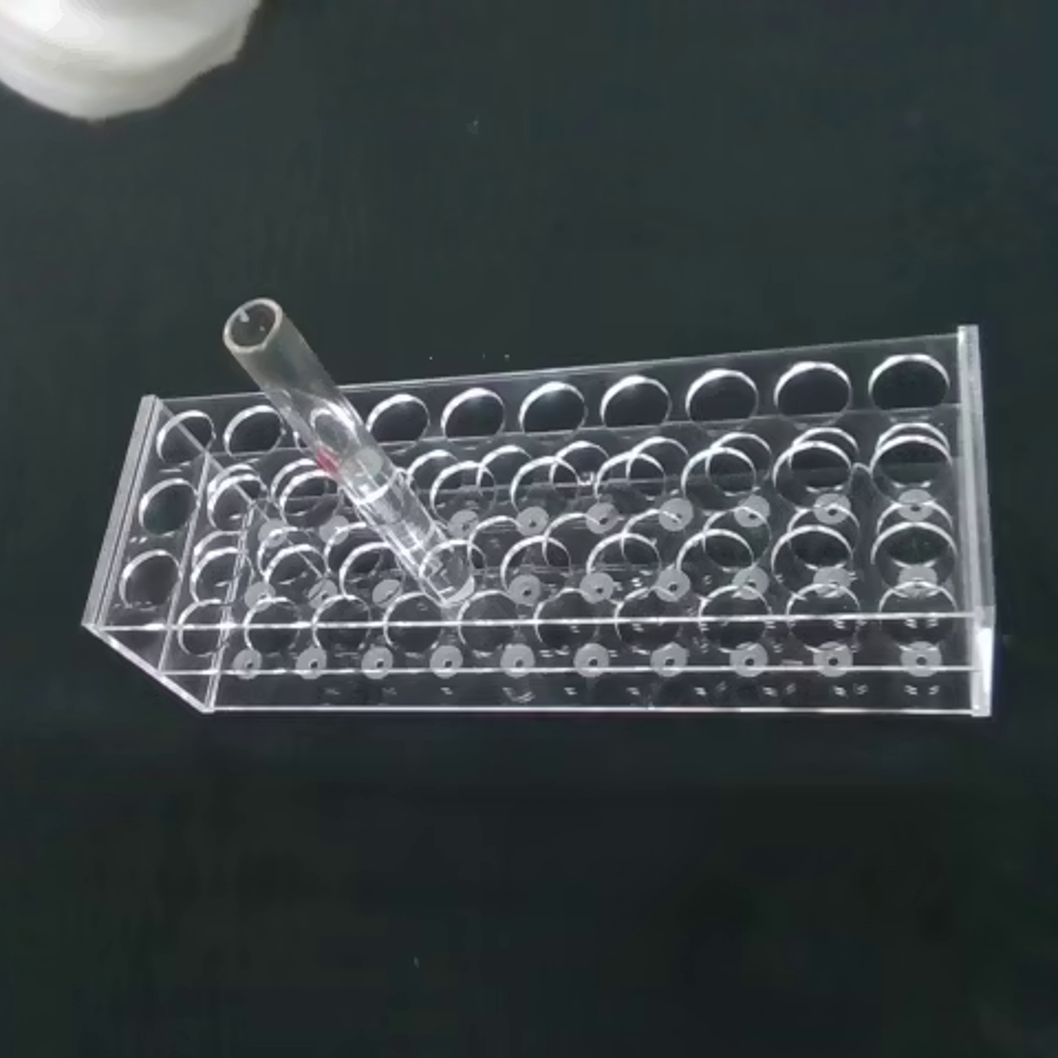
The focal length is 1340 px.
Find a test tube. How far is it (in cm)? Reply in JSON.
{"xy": [265, 342], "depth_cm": 31.6}
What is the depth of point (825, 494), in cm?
36.2
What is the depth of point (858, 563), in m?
0.36
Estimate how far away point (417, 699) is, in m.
0.43
